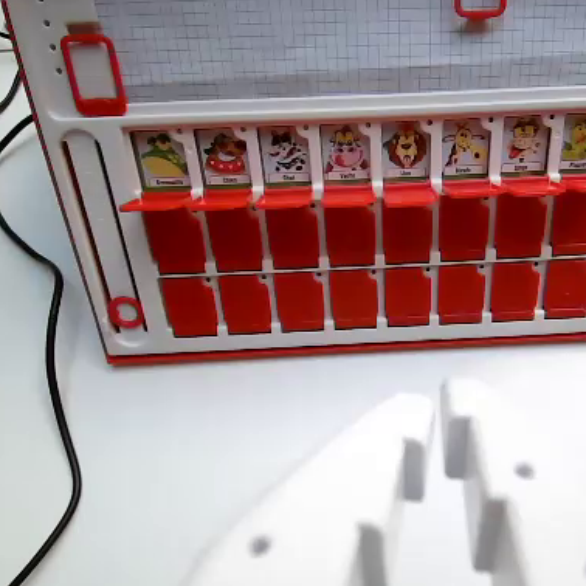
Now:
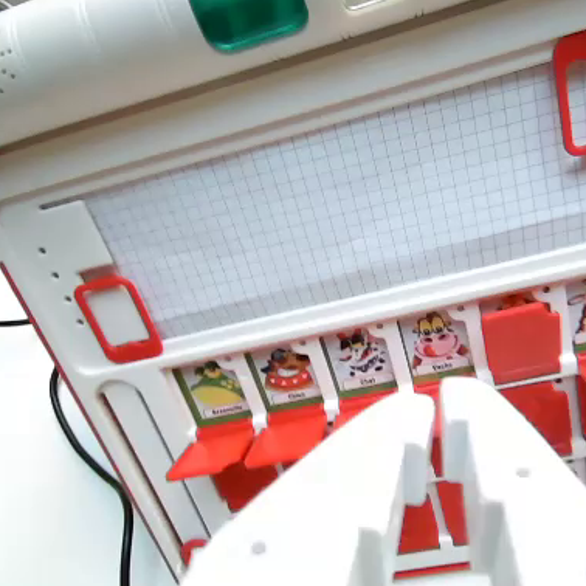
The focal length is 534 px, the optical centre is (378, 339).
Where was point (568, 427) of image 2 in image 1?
[429, 239]
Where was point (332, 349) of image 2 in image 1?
[265, 142]
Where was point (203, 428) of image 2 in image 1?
[147, 192]
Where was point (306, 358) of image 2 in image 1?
[243, 145]
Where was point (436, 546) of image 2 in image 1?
[320, 328]
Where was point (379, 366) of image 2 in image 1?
[299, 166]
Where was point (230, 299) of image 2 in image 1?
[190, 78]
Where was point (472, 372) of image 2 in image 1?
[368, 183]
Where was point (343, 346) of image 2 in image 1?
[274, 142]
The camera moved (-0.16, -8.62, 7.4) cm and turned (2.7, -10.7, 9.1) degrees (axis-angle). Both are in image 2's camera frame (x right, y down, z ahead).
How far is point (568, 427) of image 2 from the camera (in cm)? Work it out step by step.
Match in image 1: (429, 239)
Lens distortion: small
With the camera's turn undone = (429, 239) rotated by (-2.7, 10.7, -9.1) degrees = (516, 247)
Shift in y = 247 - 427 = -180 px
Pixels from centre = 247 - 339 = -92 px
Depth = (focal length · move down - pixels from centre · move ahead) / shift = (534 · (-8.62) - (-92) · 7.4) / (-180) = (-4603.08 - (-680.8)) / (-180) = -3922.28 / (-180) = 21.8 cm
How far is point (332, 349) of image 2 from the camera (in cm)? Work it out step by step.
Match in image 1: (265, 142)
Lens distortion: small
With the camera's turn undone = (265, 142) rotated by (-2.7, 10.7, -9.1) degrees = (341, 186)
Shift in y = 186 - 349 = -163 px
Pixels from centre = 186 - 339 = -153 px
Depth = (focal length · move down - pixels from centre · move ahead) / shift = (534 · (-8.62) - (-153) · 7.4) / (-163) = (-4603.08 - (-1132.2)) / (-163) = -3470.88 / (-163) = 21.3 cm
